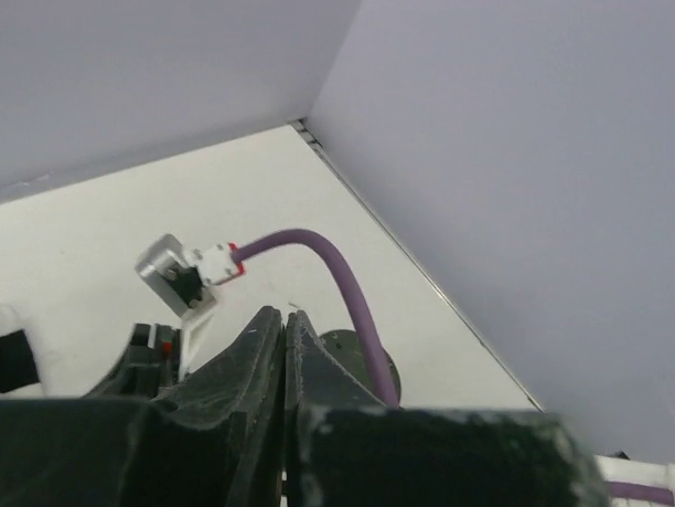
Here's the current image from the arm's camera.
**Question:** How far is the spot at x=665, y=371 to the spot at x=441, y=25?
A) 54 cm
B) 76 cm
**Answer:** A) 54 cm

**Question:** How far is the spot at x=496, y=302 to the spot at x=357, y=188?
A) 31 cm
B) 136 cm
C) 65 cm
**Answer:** A) 31 cm

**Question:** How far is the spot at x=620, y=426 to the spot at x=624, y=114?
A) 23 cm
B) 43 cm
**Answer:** B) 43 cm

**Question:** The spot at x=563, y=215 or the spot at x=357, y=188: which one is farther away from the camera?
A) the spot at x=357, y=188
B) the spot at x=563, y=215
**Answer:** A) the spot at x=357, y=188

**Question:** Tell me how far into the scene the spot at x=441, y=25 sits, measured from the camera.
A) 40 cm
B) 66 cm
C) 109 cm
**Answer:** B) 66 cm

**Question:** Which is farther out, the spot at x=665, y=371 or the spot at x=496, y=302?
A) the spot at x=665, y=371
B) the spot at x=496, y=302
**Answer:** B) the spot at x=496, y=302

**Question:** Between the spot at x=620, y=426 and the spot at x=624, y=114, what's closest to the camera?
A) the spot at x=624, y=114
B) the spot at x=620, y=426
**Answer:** A) the spot at x=624, y=114

